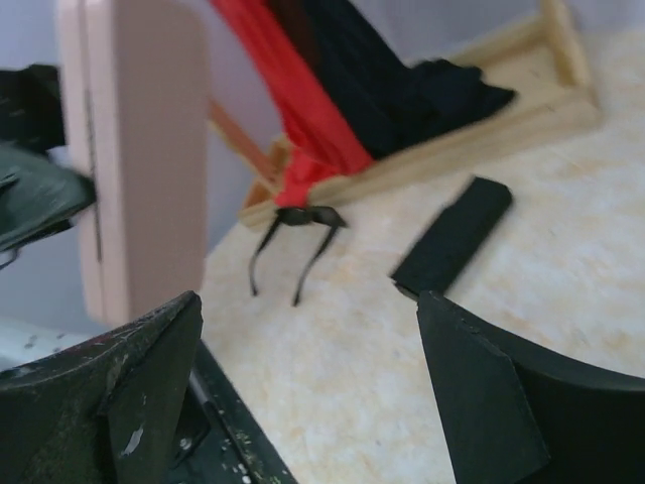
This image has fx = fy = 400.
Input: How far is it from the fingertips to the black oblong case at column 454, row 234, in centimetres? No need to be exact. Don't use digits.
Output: thirty-two centimetres
